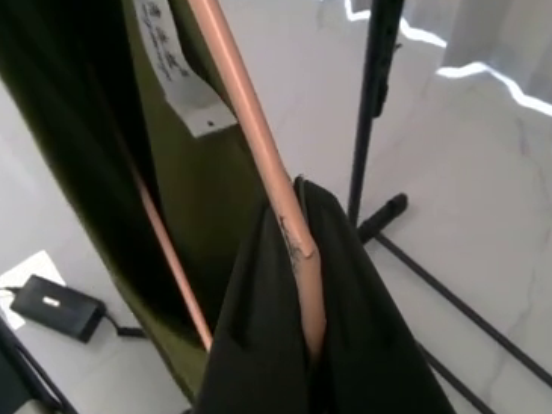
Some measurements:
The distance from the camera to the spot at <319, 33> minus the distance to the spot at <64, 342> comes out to 53.8 cm.
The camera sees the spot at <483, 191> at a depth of 127.2 cm.
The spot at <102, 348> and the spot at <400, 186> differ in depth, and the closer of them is the spot at <102, 348>.
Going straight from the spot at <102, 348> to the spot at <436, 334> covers 73.6 cm.
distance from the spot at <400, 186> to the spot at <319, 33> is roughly 63.5 cm
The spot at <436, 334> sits 107.5 cm from the camera.
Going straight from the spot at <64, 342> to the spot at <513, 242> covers 107.5 cm.
